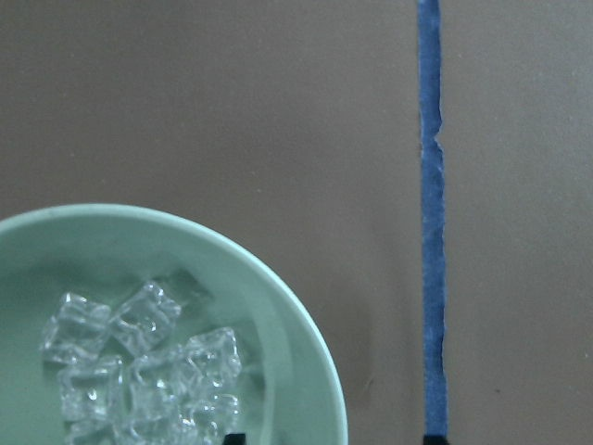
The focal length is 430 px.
Find the depth of pixel x=504, y=58. (Unit: inches) A rough figure will do. 7 inches
Estimate the true distance between pixel x=569, y=182 and the ice near x=139, y=372. (Unit: inches) A rough figure will do. 8 inches
Let me know the depth of the ice near x=139, y=372. (Unit: inches) A rough figure will do. 6 inches
What's the distance from my viewpoint to pixel x=199, y=400? (Unit: inches) A rough figure will do. 7 inches
Pixel x=280, y=416 and pixel x=103, y=402: distance? (Unit: inches) A rough figure will do. 3 inches
From the camera's point of view, is pixel x=76, y=70 more than 20 inches away? (yes/no) no
